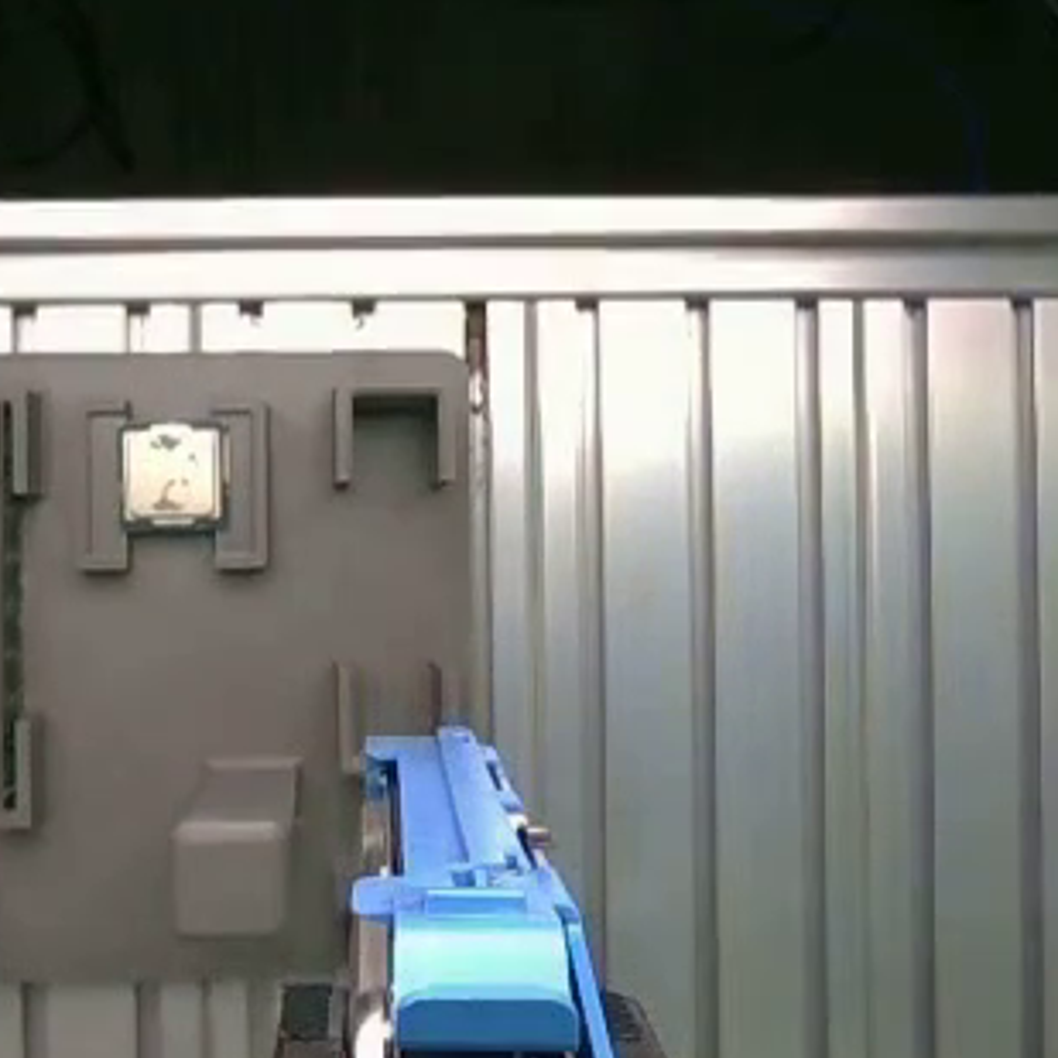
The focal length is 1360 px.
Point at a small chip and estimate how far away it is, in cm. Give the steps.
Position in the image: (176, 477)
Edge pixels: (172, 422), (172, 529)
Size in the image = 529 − 422 = 107 px
True size ≈ 3.6 cm
Distance = focal length × true size ÷ size in the image = 1360 × 3.6 ÷ 107 = 45.8 cm
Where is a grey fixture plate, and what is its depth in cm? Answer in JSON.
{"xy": [166, 676], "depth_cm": 47.0}
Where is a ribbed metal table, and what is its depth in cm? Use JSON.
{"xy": [1004, 710], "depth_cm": 49.1}
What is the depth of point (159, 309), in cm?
48.0
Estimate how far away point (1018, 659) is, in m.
0.49
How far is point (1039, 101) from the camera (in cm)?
135.8
